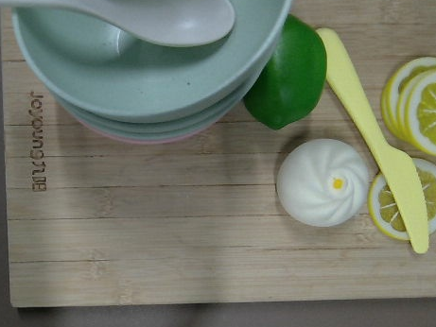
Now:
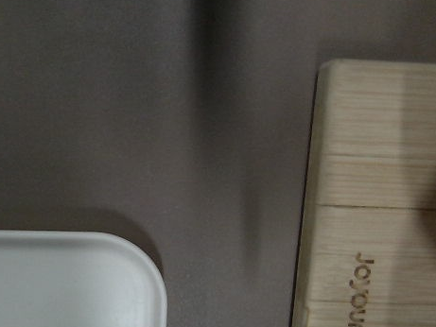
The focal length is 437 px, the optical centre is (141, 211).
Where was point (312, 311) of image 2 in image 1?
[7, 132]
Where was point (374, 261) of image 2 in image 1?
[43, 96]
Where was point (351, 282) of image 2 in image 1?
[29, 111]
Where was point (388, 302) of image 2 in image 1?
[57, 124]
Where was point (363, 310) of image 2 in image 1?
[41, 130]
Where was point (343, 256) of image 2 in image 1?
[22, 94]
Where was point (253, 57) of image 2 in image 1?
out of view
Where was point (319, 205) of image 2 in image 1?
[2, 61]
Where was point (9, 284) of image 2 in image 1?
out of view
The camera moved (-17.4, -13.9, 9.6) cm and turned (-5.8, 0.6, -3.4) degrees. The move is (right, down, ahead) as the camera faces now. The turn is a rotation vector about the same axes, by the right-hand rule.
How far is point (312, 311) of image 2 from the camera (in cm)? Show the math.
In image 1: (7, 132)
Lens distortion: small
Without the rotation = (7, 132) rotated by (5.8, -0.6, 3.4) degrees = (5, 77)
Shift in x = 5 − 312 = -307 px
Pixels from centre = 5 − 141 = -136 px
Depth = (focal length × move right − pixels from centre × move ahead) / shift = (437 × (-17.4) − (-136) × 9.6) / (-307) = (-7603.8 − (-1305.6)) / (-307) = -6298.2 / (-307) = 20.5 cm
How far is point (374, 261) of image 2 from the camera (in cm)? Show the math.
In image 1: (43, 96)
Lens distortion: small
Without the rotation = (43, 96) rotated by (5.8, -0.6, 3.4) degrees = (43, 41)
Shift in x = 43 − 374 = -331 px
Pixels from centre = 43 − 141 = -98 px
Depth = (focal length × move right − pixels from centre × move ahead) / shift = (437 × (-17.4) − (-98) × 9.6) / (-331) = (-7603.8 − (-940.8)) / (-331) = -6663 / (-331) = 20.1 cm
